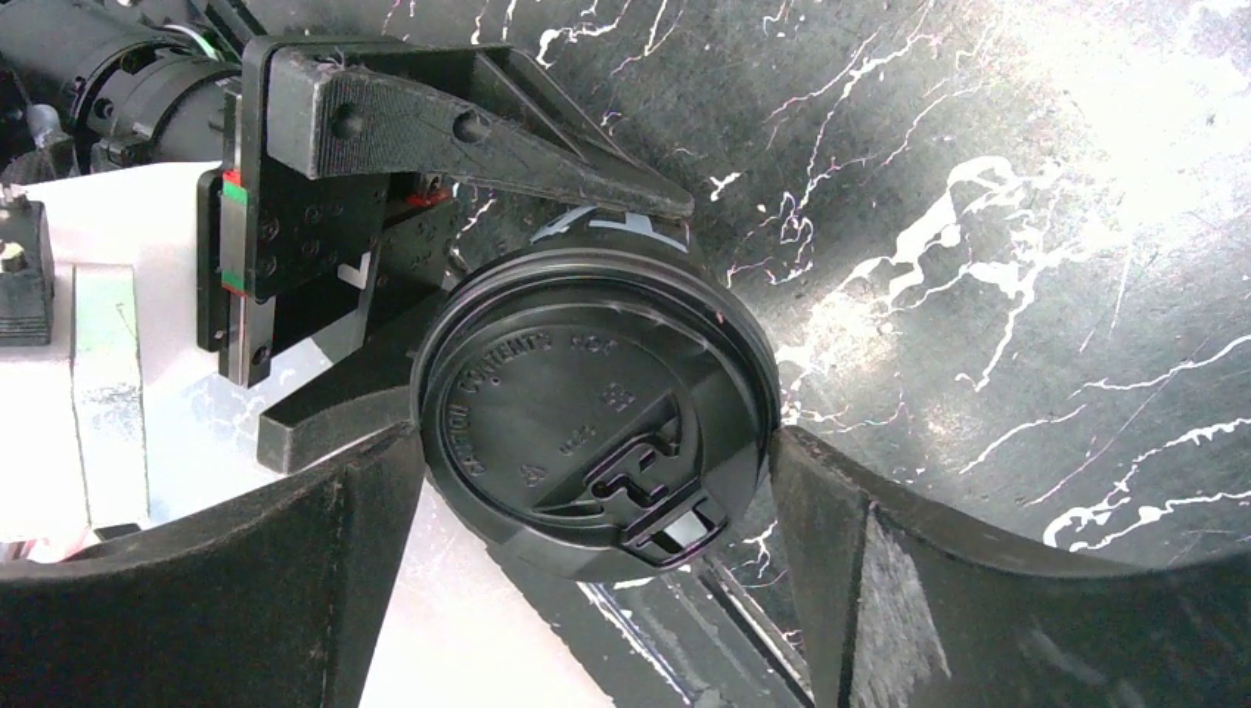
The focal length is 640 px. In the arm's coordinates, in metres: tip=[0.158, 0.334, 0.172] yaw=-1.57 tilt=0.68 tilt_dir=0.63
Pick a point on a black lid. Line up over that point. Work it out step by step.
Black lid: at (596, 372)
Where the gripper would land: (592, 436)
Gap right in the image ≈ 0.004 m
Gap up in the image ≈ 0.019 m
Image right, in the arm's axes = (cos(yaw), sin(yaw)) = (cos(-1.57), sin(-1.57)) = (0.001, -1.000)
Image up, in the arm's axes = (-sin(yaw), cos(yaw)) = (1.000, 0.001)
Move = gap right · image right + gap up · image up = 0.004 · (0.001, -1.000) + 0.019 · (1.000, 0.001) = (0.019, -0.004) m
New position = tip + move = (0.158, 0.334) + (0.019, -0.004) = (0.177, 0.330) m
Distance to move = √(0.019² + (-0.004)²) = 0.019 m
Lined up before the move (within 0.02 m)? 0.019 < 0.02, so yes
